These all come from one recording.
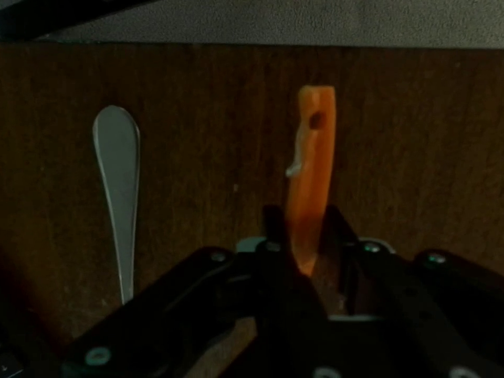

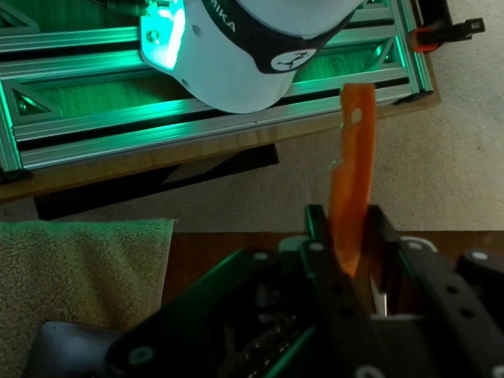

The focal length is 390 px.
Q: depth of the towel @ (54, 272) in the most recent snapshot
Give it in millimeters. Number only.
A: 318
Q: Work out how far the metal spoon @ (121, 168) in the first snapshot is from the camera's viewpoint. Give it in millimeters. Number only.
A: 194
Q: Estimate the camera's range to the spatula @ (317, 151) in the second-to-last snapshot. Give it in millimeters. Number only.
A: 154
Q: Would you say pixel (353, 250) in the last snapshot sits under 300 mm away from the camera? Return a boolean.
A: true
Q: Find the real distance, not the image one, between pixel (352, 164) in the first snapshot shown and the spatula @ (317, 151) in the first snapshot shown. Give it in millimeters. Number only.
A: 51
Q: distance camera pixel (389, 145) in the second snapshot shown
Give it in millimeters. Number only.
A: 1410
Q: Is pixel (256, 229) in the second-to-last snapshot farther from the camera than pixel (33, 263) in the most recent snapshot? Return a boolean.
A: false
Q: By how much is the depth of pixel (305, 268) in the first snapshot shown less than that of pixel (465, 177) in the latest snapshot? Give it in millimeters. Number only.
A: 1358
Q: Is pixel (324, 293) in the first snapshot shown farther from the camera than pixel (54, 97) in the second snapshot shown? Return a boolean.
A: false
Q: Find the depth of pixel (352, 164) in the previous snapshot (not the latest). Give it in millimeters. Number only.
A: 199
